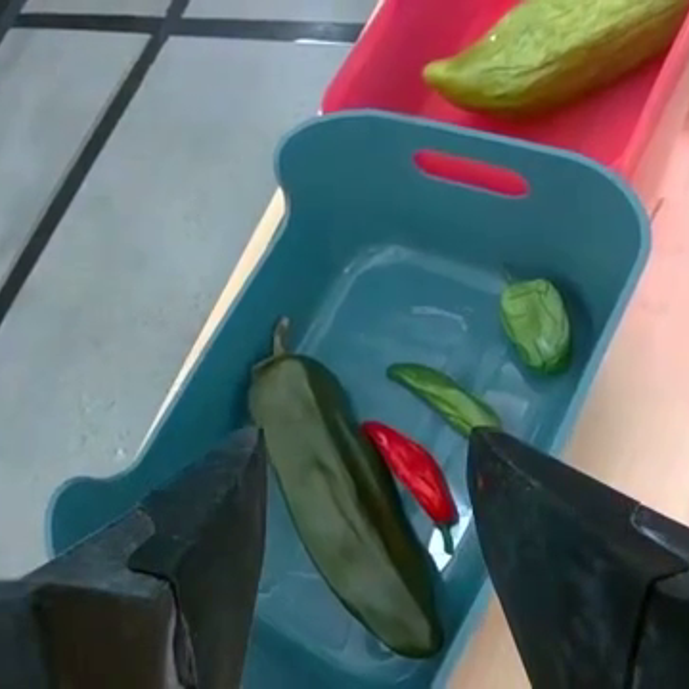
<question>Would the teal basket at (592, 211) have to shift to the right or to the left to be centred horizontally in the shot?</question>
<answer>left</answer>
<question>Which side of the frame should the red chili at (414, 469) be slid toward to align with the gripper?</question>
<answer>left</answer>
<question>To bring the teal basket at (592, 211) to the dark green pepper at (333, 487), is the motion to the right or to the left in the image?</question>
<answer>left</answer>
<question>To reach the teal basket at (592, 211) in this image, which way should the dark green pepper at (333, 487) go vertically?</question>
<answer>up</answer>
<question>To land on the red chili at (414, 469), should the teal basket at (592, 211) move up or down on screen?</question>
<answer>down</answer>
